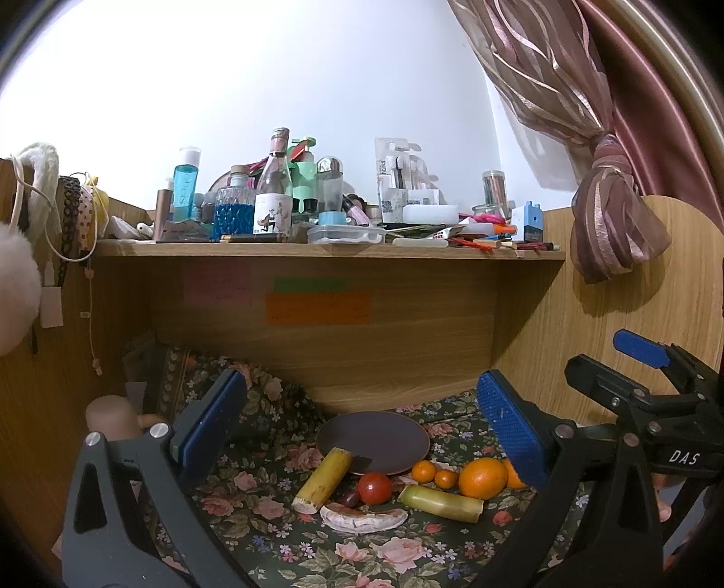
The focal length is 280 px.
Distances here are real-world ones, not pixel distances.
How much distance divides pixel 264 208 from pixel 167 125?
1.395 ft

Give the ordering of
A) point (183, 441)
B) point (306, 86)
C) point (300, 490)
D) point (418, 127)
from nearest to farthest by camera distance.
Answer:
1. point (183, 441)
2. point (300, 490)
3. point (306, 86)
4. point (418, 127)

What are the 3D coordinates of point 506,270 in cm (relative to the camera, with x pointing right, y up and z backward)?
(33.1, 4.8, -57.7)

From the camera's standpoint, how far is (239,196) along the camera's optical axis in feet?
1.074

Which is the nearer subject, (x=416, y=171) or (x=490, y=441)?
(x=490, y=441)

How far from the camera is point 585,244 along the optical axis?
27.5cm

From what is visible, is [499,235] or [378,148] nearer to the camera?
[499,235]

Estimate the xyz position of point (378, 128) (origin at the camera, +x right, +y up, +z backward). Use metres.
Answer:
(0.036, 0.361, -0.539)

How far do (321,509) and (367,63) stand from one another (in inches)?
34.34

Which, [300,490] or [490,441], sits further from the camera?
[490,441]

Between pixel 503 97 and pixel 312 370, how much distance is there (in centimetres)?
66.3

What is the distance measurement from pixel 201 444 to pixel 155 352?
38.4cm

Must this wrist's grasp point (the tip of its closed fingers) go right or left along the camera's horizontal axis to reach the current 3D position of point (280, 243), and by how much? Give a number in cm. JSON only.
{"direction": "left", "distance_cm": 9.2}

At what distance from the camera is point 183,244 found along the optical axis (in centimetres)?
27.7

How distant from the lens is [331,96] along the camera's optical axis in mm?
508

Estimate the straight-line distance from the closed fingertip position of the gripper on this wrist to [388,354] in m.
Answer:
0.458

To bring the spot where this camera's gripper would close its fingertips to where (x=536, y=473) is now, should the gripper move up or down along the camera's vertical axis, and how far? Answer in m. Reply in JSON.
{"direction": "down", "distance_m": 0.018}

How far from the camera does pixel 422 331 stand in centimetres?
58.7

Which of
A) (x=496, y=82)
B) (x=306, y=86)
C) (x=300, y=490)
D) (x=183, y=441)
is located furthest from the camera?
(x=306, y=86)

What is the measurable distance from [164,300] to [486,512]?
65.2 cm

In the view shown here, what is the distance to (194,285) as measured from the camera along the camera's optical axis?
0.473 meters

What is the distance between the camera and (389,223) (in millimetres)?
425

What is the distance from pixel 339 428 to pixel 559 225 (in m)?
0.559

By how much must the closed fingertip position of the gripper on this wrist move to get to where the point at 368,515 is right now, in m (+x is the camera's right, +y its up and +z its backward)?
(0.008, -0.225, -0.114)

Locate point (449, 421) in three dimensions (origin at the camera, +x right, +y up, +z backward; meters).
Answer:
(0.181, -0.269, -0.510)

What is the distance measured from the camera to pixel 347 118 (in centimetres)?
52.2

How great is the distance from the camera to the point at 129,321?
36.2 centimetres
